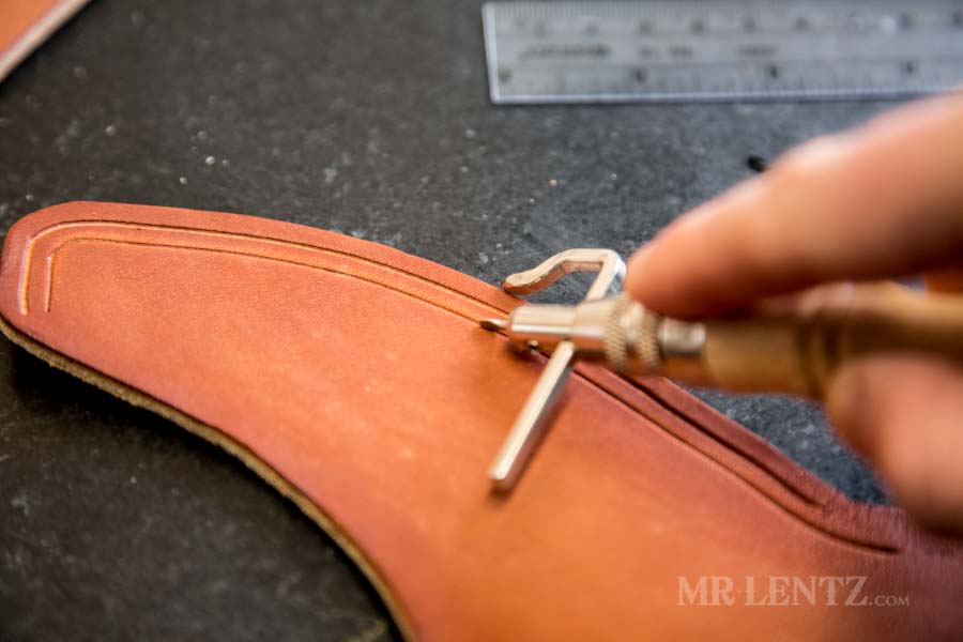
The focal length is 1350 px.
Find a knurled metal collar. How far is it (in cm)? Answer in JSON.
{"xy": [631, 336], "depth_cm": 19.0}
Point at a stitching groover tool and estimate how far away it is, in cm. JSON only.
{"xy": [547, 336], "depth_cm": 20.4}
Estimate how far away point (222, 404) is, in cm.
21.2
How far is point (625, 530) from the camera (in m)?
0.20
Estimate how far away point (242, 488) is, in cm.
22.1
